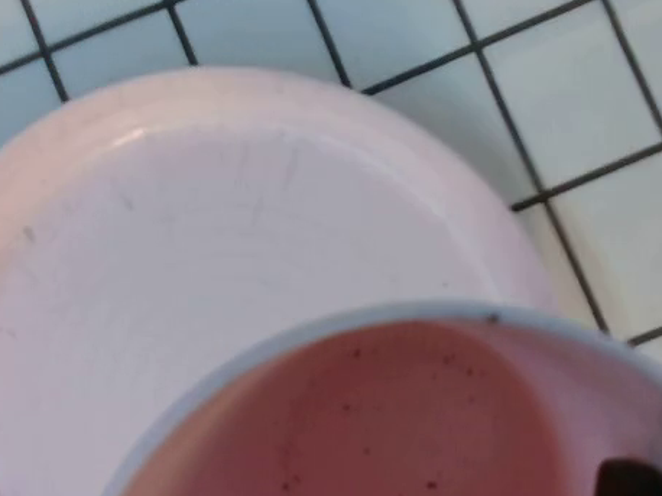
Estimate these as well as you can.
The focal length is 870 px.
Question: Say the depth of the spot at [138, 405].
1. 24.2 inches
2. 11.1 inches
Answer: 2

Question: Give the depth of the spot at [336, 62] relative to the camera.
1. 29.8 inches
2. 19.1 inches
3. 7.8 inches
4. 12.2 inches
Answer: 4

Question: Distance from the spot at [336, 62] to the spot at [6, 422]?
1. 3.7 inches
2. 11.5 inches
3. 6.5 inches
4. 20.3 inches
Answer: 3

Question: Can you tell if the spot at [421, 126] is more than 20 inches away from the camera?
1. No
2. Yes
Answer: 1

